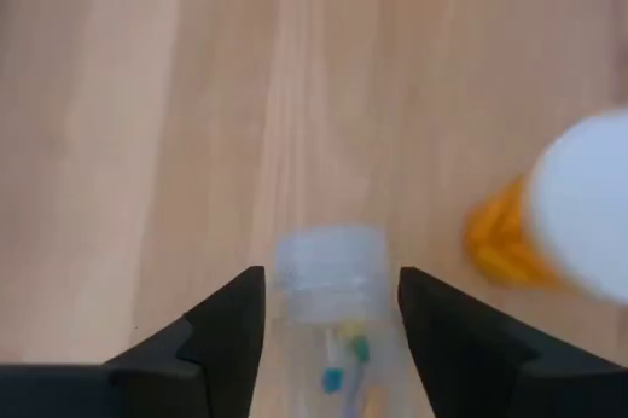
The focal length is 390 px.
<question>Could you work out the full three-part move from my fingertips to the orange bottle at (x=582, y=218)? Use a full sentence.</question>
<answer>To land the fingertips on the orange bottle at (x=582, y=218), translate the gripper 52 mm to the right, 28 mm up and 18 mm back.</answer>
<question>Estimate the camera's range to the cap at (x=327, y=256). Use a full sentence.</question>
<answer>From the lens, the cap at (x=327, y=256) is about 153 mm away.</answer>
